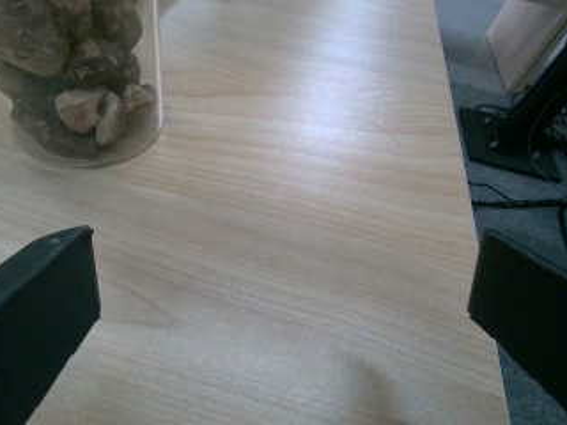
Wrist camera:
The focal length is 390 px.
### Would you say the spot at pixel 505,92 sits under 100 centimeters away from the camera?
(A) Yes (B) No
(B)

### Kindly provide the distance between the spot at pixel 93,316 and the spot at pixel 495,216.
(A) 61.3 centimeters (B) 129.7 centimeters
(B)

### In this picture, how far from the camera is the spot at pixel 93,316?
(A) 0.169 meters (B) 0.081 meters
(B)

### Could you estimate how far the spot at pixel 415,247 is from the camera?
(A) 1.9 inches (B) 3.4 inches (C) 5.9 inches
(C)

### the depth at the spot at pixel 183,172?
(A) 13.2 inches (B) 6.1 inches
(B)

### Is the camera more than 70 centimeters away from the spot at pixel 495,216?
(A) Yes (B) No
(A)

